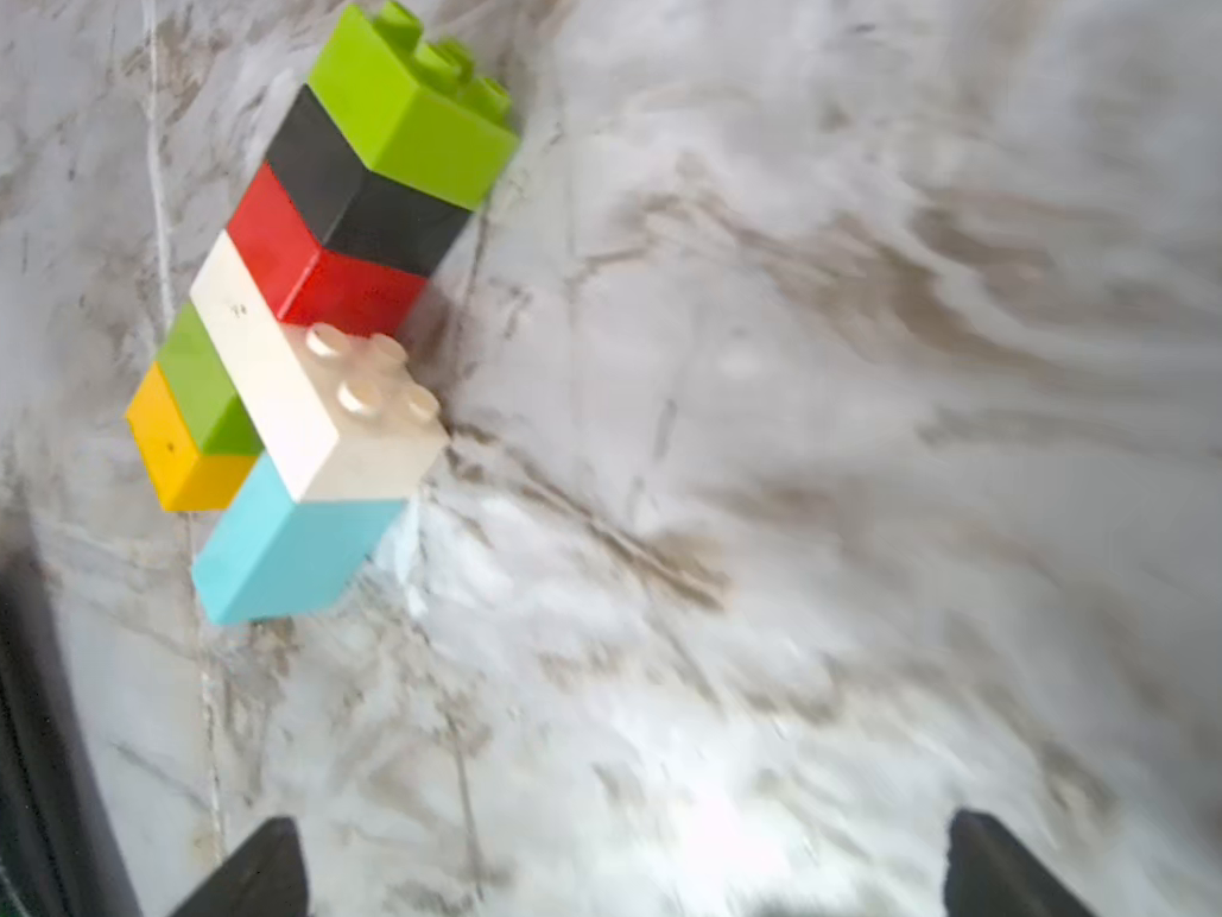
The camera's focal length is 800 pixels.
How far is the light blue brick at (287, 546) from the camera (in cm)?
18.9
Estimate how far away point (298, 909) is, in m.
0.094
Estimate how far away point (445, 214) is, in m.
0.182
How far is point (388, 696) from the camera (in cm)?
19.4
